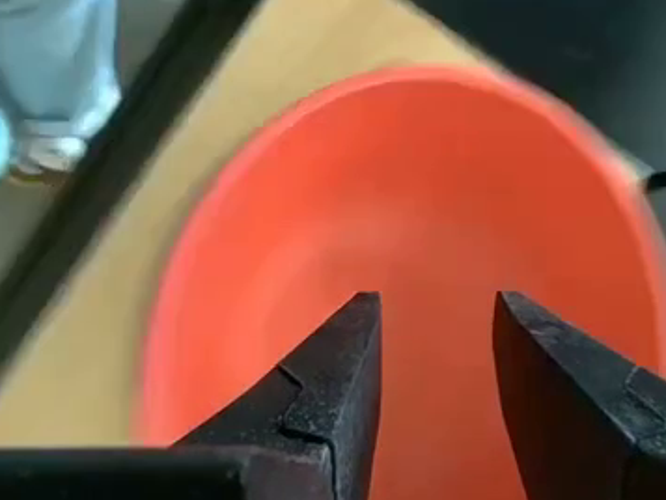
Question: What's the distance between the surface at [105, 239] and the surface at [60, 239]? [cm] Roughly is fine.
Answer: Roughly 5 cm

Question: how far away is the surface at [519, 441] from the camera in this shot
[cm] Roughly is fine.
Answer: Roughly 9 cm

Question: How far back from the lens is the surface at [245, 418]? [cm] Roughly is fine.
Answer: Roughly 7 cm

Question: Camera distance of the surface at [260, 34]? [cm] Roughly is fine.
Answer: Roughly 25 cm

